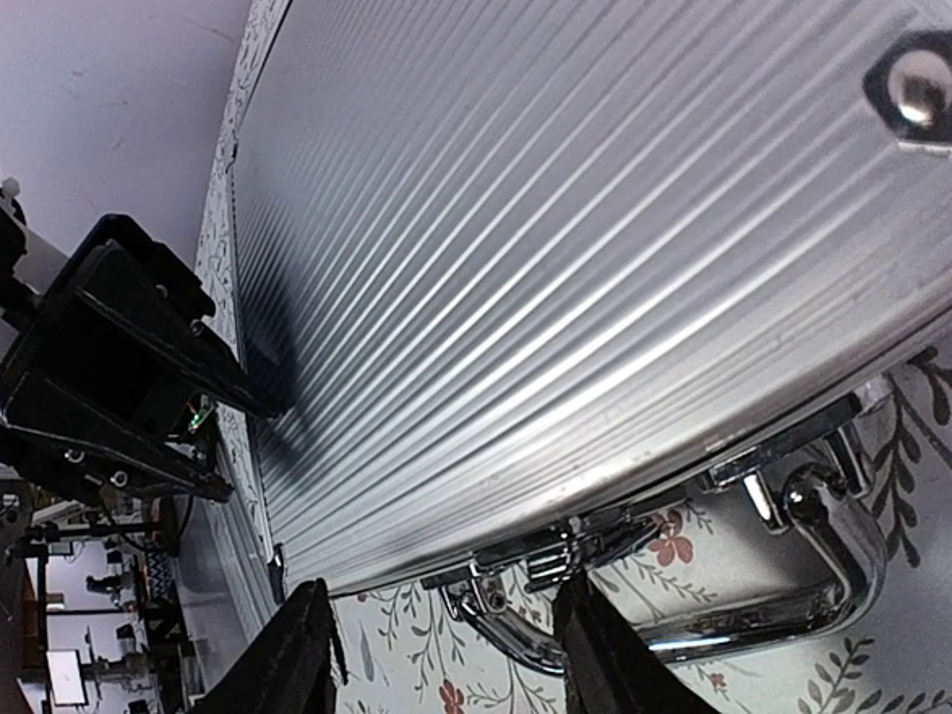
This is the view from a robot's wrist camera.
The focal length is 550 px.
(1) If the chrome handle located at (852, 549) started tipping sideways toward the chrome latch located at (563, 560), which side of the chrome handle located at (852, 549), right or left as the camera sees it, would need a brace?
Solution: left
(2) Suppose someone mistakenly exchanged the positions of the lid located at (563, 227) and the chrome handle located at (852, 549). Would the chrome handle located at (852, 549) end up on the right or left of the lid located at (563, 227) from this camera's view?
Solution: left
